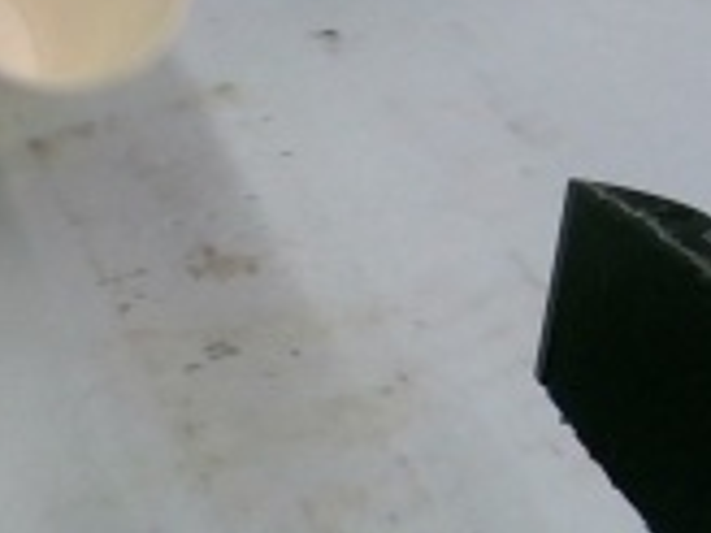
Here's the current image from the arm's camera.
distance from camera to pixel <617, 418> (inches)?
4.2 inches
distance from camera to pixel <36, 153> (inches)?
11.7 inches
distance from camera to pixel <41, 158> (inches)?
11.6 inches
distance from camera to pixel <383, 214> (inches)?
12.1 inches
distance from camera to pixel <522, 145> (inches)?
13.3 inches
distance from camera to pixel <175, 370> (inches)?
10.1 inches
